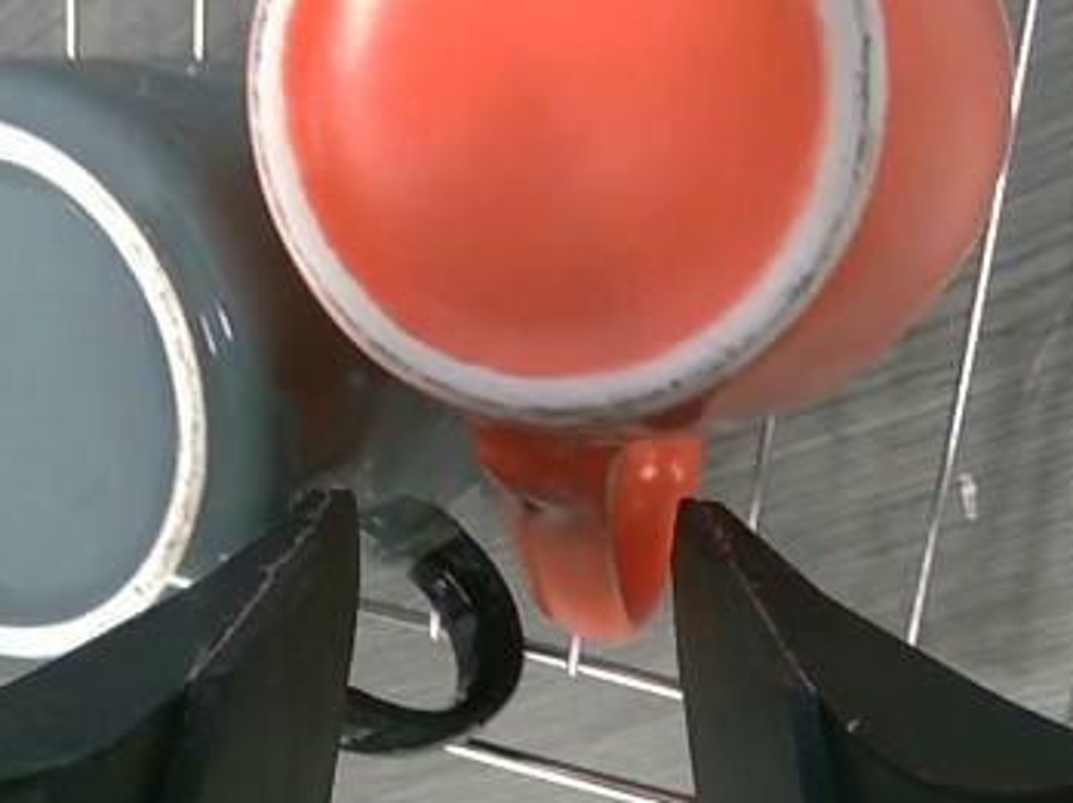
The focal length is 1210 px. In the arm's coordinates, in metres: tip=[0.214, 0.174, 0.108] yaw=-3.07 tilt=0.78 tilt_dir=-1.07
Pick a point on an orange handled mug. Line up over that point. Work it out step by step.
Orange handled mug: at (628, 53)
Spot straight below the gripper: (510, 534)
Gap right in the picture ≈ 0.025 m
Gap up in the picture ≈ 0.053 m
Picture right, in the arm's axes = (cos(yaw), sin(yaw)) = (cos(-3.07), sin(-3.07)) = (-0.997, -0.072)
Picture up, in the arm's axes = (-sin(yaw), cos(yaw)) = (0.072, -0.997)
Move = gap right × picture right + gap up × picture up = 0.025 × (-0.997, -0.072) + 0.053 × (0.072, -0.997) = (-0.021, -0.055) m
Target = tip + move = (0.214, 0.174) + (-0.021, -0.055) = (0.193, 0.119) m
Length of the move = √((-0.021)² + (-0.055)²) = 0.059 m
Lined up before the move (within 0.02 m)? 0.059 ≥ 0.02, so no
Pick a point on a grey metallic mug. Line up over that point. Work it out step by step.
Grey metallic mug: at (59, 373)
Spot straight below the gripper: (510, 534)
Gap right in the picture ≈ -0.054 m
Gap up in the picture ≈ 0.019 m
Picture right, in the arm's axes = (cos(yaw), sin(yaw)) = (cos(-3.07), sin(-3.07)) = (-0.997, -0.072)
Picture up, in the arm's axes = (-sin(yaw), cos(yaw)) = (0.072, -0.997)
Move = gap right × picture right + gap up × picture up = -0.054 × (-0.997, -0.072) + 0.019 × (0.072, -0.997) = (0.055, -0.015) m
Target = tip + move = (0.214, 0.174) + (0.055, -0.015) = (0.269, 0.159) m
Length of the move = √(0.055² + (-0.015)²) = 0.057 m
Lined up before the move (within 0.02 m)? 0.057 ≥ 0.02, so no
